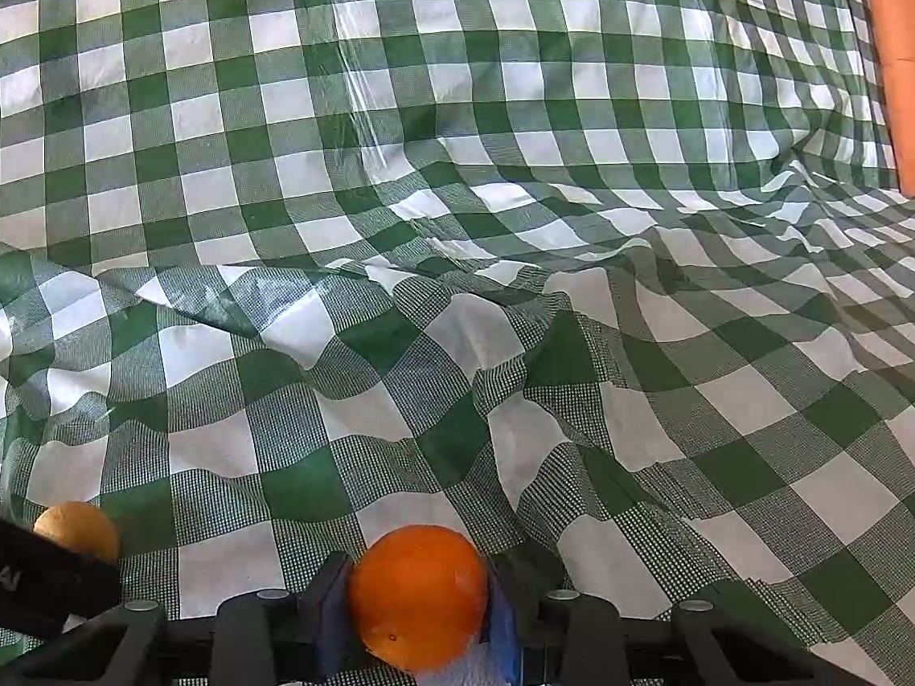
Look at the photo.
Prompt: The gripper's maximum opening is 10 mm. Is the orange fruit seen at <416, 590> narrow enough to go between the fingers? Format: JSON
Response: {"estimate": false}

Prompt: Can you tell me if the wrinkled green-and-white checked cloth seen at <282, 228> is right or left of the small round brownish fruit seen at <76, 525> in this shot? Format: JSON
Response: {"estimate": "right"}

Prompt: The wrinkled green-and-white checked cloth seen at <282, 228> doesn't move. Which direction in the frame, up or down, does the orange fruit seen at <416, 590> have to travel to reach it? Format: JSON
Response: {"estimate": "up"}

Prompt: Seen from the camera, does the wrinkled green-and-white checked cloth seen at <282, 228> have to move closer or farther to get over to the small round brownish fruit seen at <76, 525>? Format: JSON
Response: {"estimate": "closer"}

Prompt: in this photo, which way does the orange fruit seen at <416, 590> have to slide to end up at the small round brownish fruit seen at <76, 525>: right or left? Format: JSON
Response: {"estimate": "left"}

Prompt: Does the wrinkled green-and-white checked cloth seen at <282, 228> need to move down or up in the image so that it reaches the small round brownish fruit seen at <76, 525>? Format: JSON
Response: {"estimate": "down"}

